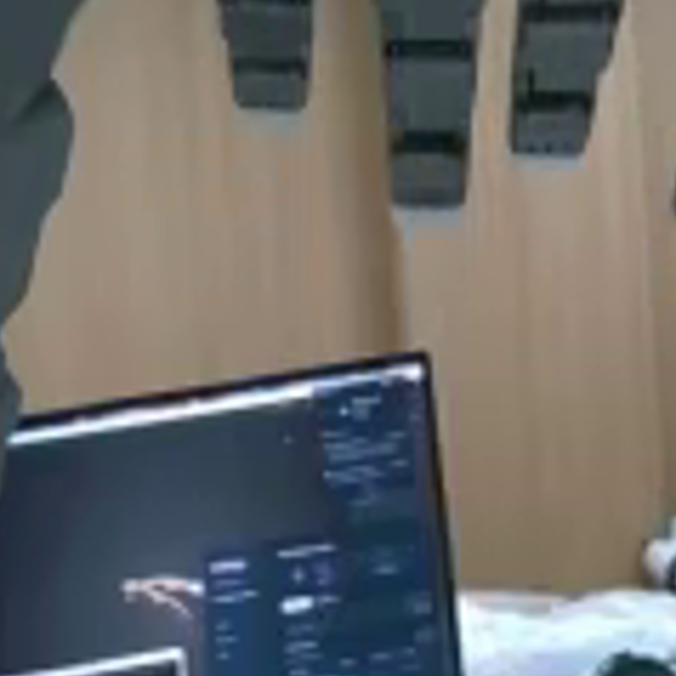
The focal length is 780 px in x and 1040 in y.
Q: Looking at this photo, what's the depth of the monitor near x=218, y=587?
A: I'd estimate 870 millimetres.
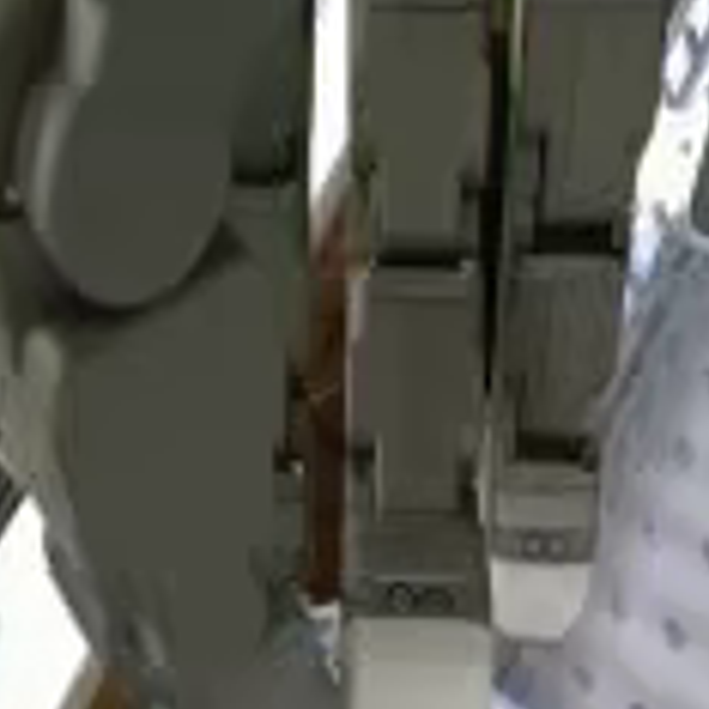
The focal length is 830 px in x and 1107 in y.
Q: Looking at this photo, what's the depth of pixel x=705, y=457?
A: I'd estimate 305 millimetres.
